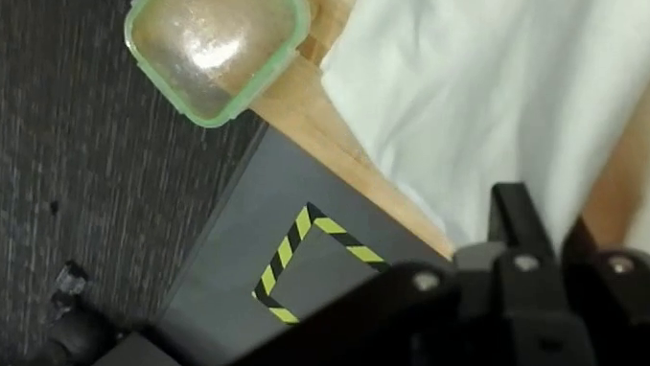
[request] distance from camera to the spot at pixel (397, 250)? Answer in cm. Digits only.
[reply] 207.1
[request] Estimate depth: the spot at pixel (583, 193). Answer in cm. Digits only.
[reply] 14.7
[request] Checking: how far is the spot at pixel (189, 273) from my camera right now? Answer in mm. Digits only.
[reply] 2537
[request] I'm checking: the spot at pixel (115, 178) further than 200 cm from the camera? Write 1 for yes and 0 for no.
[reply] 1
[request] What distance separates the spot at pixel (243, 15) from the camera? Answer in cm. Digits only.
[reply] 73.1
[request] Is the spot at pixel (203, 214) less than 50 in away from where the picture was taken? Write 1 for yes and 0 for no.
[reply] 0
